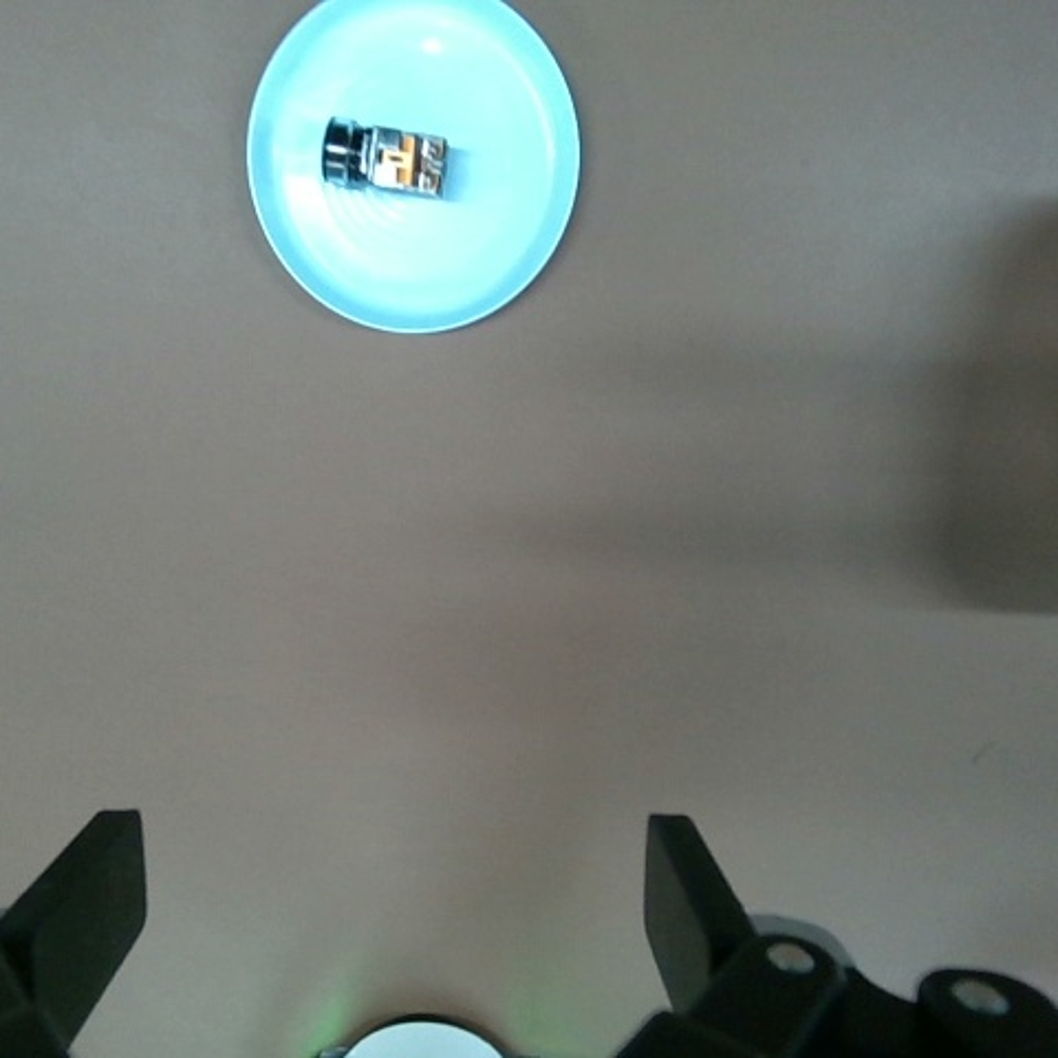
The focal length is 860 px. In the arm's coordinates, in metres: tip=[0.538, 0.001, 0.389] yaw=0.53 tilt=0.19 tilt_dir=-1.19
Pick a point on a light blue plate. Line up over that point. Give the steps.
Light blue plate: pixel (463, 71)
Spot straight below the gripper: (448, 466)
Gap right in the picture ≈ 0.015 m
Gap up in the picture ≈ 0.225 m
Picture right, in the arm's axes = (cos(yaw), sin(yaw)) = (cos(0.53), sin(0.53)) = (0.863, 0.506)
Picture up, in the arm's axes = (-sin(yaw), cos(yaw)) = (-0.506, 0.863)
Move = gap right × picture right + gap up × picture up = 0.015 × (0.863, 0.506) + 0.225 × (-0.506, 0.863) = (-0.101, 0.202) m
Goal = tip + move = (0.538, 0.001) + (-0.101, 0.202) = (0.437, 0.203) m
Distance to move = √((-0.101)² + 0.202²) = 0.226 m
Lined up to begin with (within 0.02 m)? 0.226 ≥ 0.02, so no
